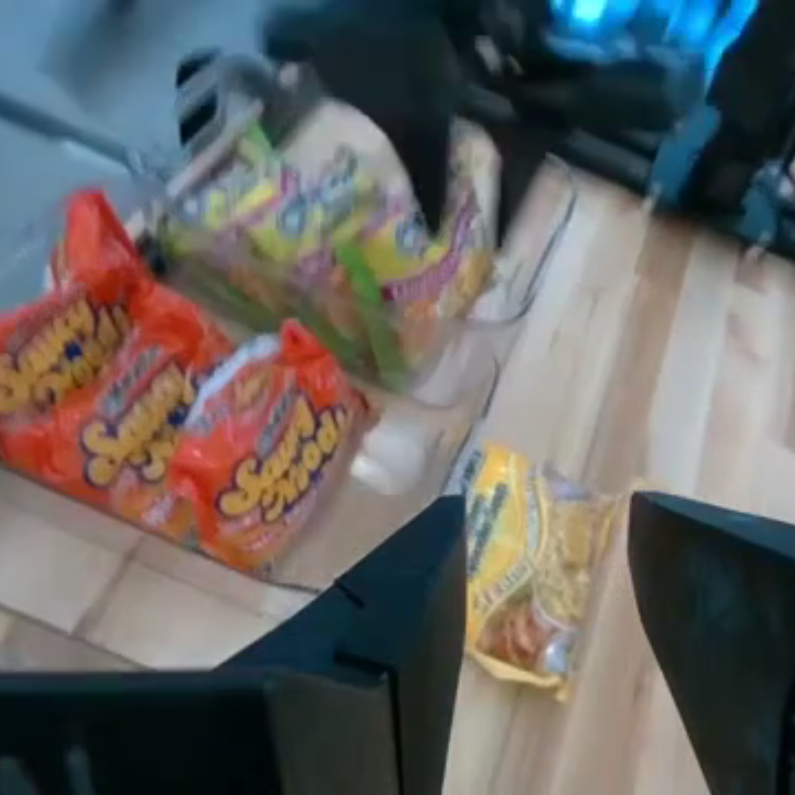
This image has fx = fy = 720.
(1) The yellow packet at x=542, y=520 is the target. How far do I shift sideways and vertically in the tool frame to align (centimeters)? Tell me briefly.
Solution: Shift 2.5 cm to the right and 15.4 cm down.
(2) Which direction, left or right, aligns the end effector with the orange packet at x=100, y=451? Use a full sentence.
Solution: From the hand's current position, the orange packet at x=100, y=451 is to the left.
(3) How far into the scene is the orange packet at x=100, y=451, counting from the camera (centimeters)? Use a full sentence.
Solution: The orange packet at x=100, y=451 has a depth from the camera of 35.0 cm.
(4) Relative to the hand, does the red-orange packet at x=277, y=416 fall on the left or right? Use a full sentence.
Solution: Relative to the end effector, the red-orange packet at x=277, y=416 falls on the left.
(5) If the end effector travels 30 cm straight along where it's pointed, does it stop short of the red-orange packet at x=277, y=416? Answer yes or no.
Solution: No
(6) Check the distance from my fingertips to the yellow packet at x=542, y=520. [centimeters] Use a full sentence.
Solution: The distance separating the yellow packet at x=542, y=520 from the fingertips is 32.0 cm.
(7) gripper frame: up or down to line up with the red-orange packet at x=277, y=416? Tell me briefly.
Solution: Go down.
